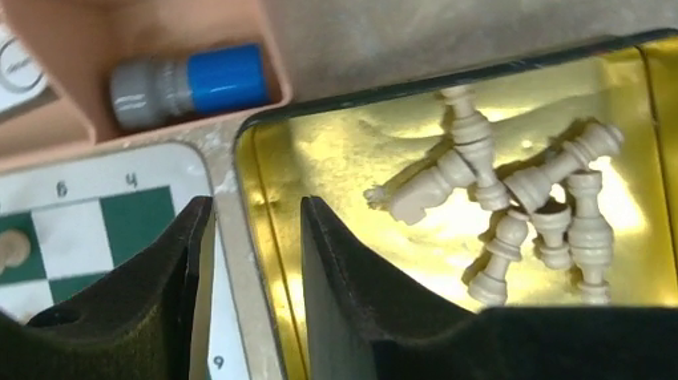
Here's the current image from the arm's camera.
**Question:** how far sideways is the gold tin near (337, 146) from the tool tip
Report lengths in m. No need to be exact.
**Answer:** Right: 0.03 metres

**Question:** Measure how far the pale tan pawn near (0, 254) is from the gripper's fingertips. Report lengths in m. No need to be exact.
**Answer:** 0.18 metres

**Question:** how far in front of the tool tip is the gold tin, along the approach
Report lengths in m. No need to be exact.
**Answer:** 0.08 metres

